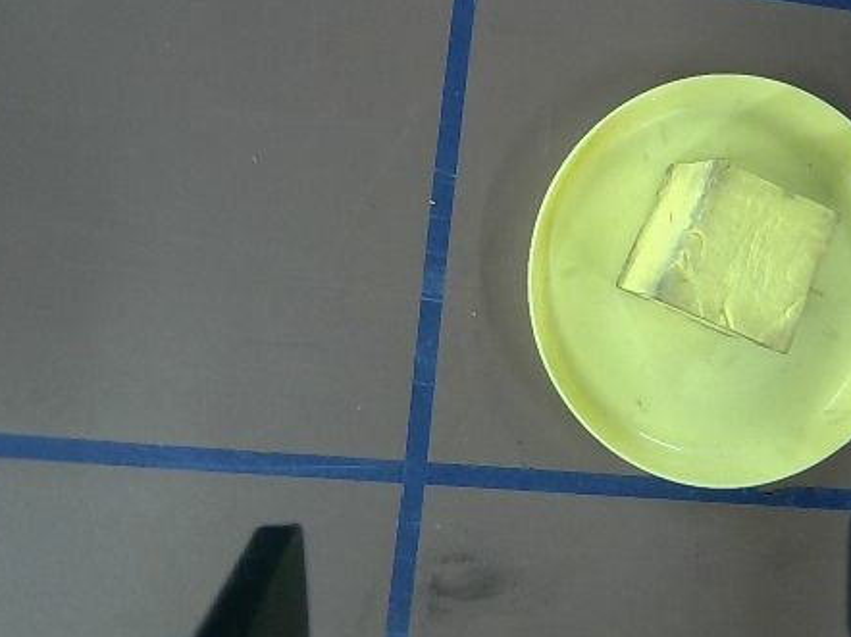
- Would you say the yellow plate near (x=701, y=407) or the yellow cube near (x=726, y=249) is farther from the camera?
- the yellow plate
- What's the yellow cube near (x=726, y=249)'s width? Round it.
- 7 centimeters
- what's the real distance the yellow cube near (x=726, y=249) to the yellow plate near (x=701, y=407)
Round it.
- 9 centimeters
